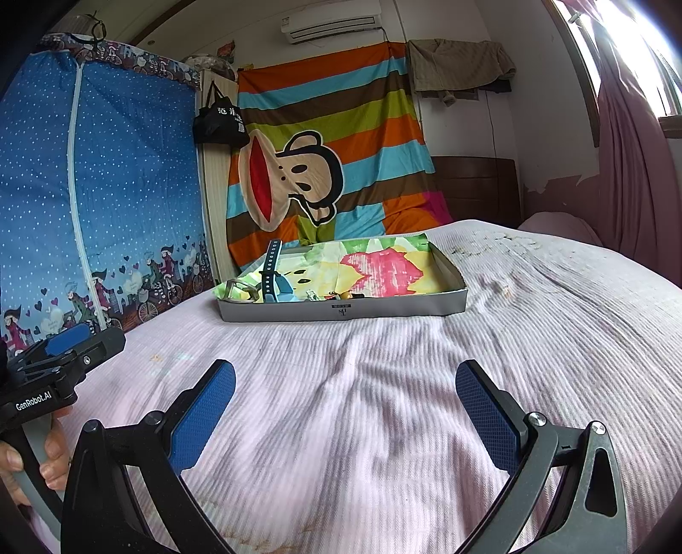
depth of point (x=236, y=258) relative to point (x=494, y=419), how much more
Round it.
Roughly 56 in.

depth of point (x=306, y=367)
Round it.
Roughly 10 in.

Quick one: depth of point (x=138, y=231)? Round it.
Roughly 31 in.

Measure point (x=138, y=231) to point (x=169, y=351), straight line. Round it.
Roughly 33 in.

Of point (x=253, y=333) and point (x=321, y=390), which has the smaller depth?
Point (x=321, y=390).

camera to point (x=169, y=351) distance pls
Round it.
Roughly 10 in.

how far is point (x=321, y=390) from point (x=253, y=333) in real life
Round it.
Roughly 5 in.

